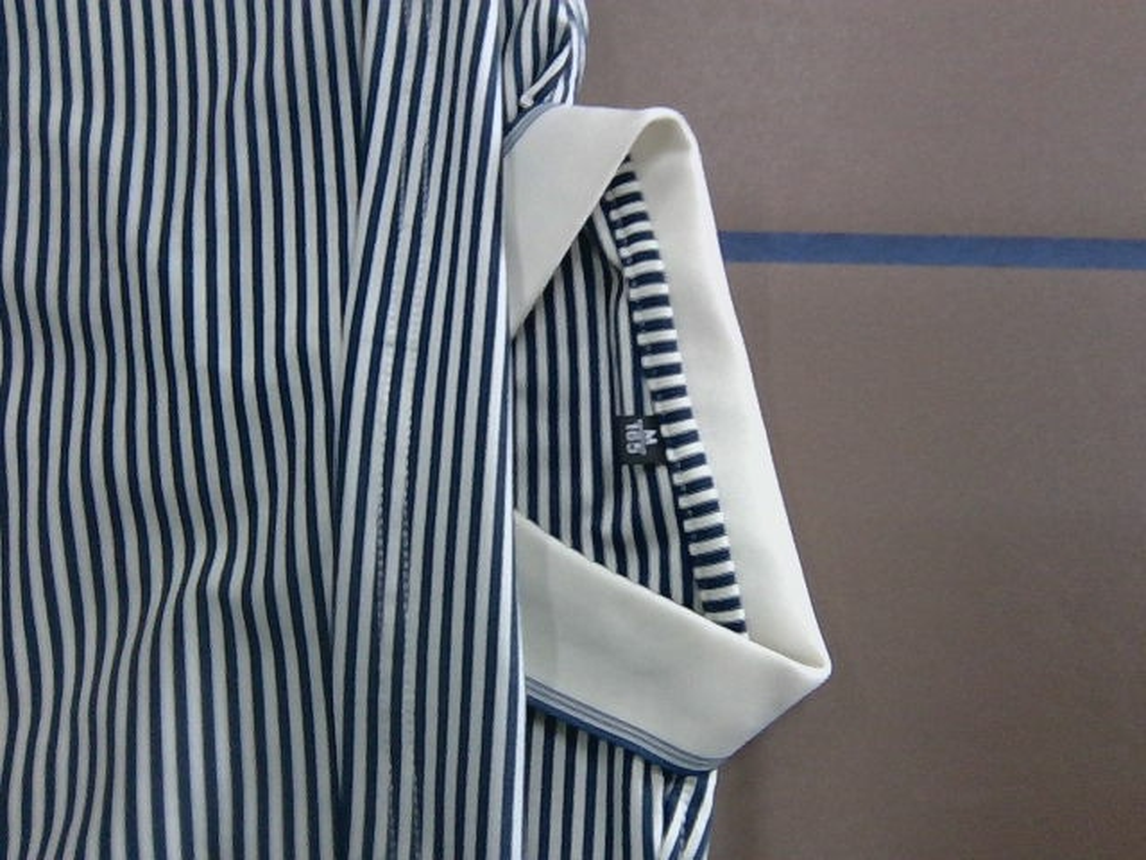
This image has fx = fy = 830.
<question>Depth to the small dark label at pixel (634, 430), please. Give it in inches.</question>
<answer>9.0 inches</answer>
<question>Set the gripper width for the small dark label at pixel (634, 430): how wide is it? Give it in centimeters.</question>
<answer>1.3 centimeters</answer>
